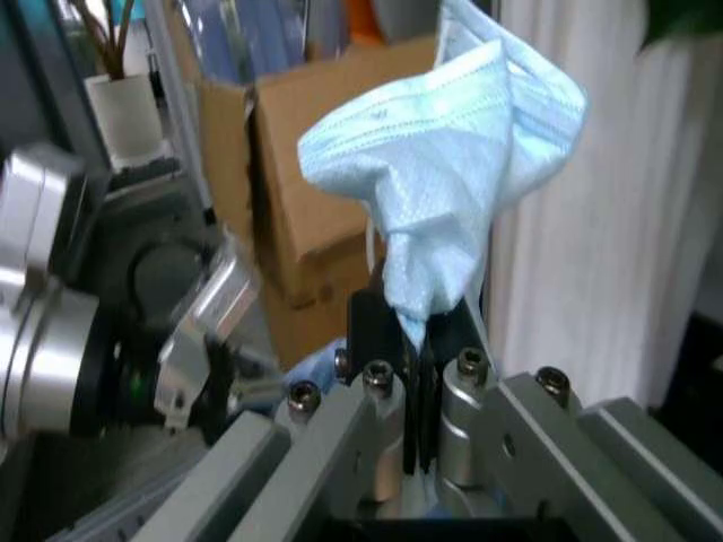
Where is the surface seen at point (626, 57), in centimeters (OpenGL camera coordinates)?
(27.5, 16.7, -37.0)

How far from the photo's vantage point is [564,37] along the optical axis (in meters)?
0.391

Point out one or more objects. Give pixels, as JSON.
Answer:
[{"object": "blue mask", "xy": [446, 159]}]

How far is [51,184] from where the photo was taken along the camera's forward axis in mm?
198

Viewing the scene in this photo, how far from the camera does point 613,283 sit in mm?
450

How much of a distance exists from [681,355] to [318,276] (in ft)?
2.299

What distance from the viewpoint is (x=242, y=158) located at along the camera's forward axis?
46.0 centimetres

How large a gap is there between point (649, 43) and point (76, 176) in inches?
19.27

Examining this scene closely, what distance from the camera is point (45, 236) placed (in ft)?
0.664

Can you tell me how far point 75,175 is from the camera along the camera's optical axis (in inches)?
8.10

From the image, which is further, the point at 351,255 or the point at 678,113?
the point at 351,255

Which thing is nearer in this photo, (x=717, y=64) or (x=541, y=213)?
(x=717, y=64)

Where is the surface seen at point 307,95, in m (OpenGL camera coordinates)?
(-0.060, 0.162, -0.439)

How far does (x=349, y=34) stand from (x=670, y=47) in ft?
1.748

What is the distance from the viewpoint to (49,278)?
214mm

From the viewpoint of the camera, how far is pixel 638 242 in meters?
0.421

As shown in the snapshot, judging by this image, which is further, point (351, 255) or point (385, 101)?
point (351, 255)

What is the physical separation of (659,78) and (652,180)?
0.262 feet
